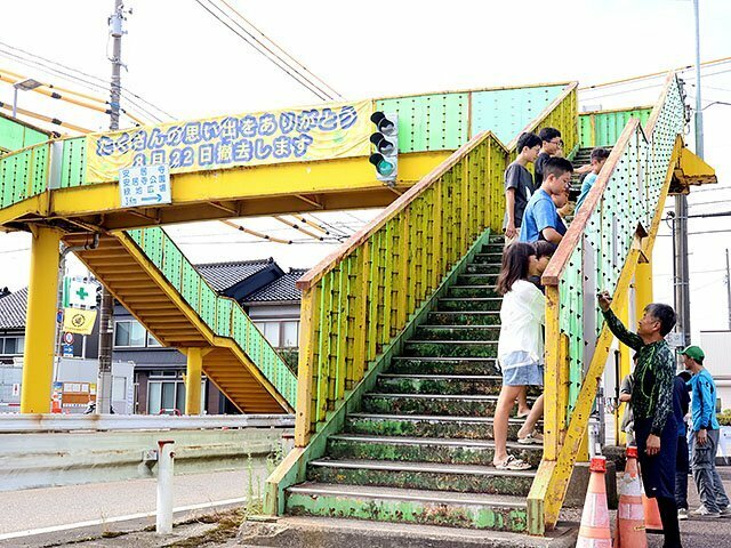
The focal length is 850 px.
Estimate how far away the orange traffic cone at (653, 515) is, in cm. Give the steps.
Edges: (651, 497), (654, 531)
Actual size ≈ 30.5 cm
Size in the image = √((654 - 651)² + (531 - 497)²) = 34 px
Depth = focal length × actual size / size in the image = 850 × 30.5 / 34 = 762.5 cm
